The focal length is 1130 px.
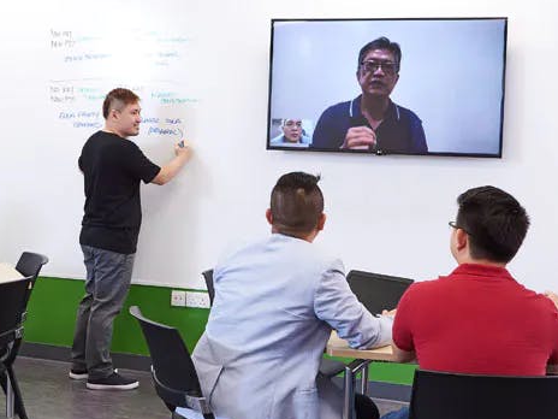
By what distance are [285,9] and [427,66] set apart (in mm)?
838

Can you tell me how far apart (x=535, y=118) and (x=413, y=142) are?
61cm

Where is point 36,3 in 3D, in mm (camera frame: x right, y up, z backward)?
(-1417, 1206, -6537)

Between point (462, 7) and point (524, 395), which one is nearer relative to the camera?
point (524, 395)

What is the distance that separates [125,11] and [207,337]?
3.24 meters

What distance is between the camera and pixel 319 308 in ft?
11.0

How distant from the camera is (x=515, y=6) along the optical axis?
574cm

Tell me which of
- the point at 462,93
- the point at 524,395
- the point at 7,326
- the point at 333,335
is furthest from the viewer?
the point at 462,93

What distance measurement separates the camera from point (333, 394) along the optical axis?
3.59 metres

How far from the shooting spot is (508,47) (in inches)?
227

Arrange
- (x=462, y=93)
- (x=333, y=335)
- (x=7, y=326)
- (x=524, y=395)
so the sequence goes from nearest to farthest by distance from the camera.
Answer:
(x=524, y=395), (x=333, y=335), (x=7, y=326), (x=462, y=93)

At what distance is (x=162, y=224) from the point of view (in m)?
6.38

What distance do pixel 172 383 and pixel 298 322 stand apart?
46 centimetres

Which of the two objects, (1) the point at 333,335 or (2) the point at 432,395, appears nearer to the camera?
(2) the point at 432,395

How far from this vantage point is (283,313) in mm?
3410

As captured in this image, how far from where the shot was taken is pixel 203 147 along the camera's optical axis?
20.6 ft

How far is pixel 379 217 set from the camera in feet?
19.7

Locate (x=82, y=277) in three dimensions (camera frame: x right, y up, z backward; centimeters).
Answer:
(-116, -40, -656)

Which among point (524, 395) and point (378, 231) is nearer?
point (524, 395)

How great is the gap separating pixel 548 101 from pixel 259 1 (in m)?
1.60

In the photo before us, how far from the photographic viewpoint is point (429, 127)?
5824 mm

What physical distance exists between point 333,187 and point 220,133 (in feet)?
2.31

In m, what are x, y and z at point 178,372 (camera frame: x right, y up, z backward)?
(-0.31, -0.50, -3.45)
